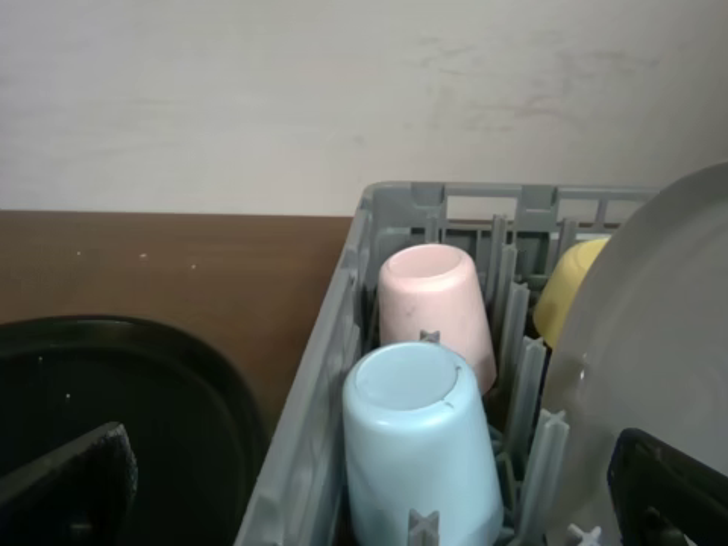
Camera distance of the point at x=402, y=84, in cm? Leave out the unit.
54.9
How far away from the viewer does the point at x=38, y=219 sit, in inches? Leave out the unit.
25.7
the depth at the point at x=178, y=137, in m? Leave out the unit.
0.606
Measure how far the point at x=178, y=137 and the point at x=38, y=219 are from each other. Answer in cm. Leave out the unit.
23.2
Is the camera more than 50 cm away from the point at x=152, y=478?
no
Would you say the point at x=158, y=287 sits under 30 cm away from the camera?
no
